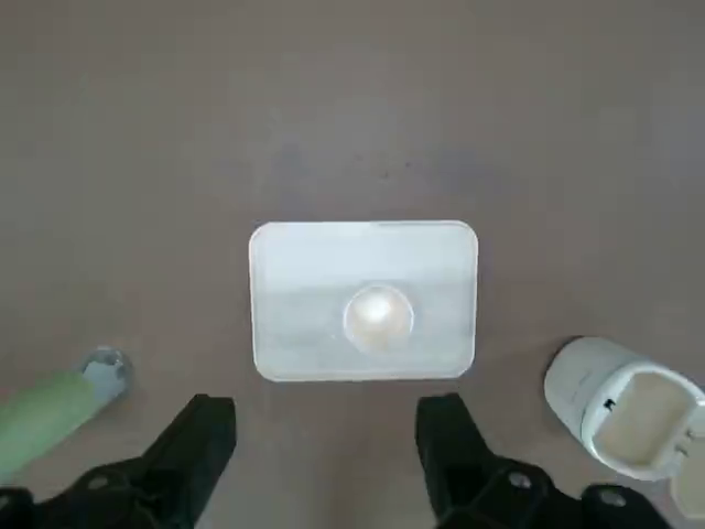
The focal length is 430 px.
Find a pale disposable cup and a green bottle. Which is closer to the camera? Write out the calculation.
Pale disposable cup: pixel (378, 313), depth ≈ 58.6 cm
Green bottle: pixel (54, 402), depth ≈ 46.1 cm
Depths: 46.1 < 58.6
Answer: green bottle
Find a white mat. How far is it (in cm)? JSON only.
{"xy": [308, 276], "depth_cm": 57.8}
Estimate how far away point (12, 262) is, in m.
0.572
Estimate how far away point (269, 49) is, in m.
0.538
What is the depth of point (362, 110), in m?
0.551
